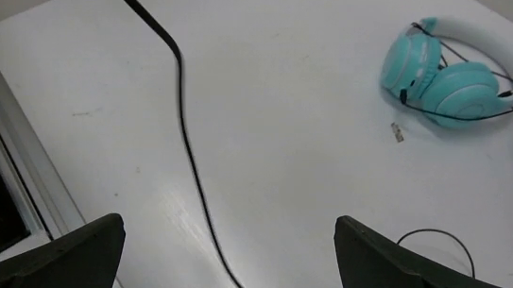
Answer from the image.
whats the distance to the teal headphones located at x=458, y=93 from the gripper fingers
From the fingertips, the distance to the teal headphones located at x=458, y=93 comes to 400mm.
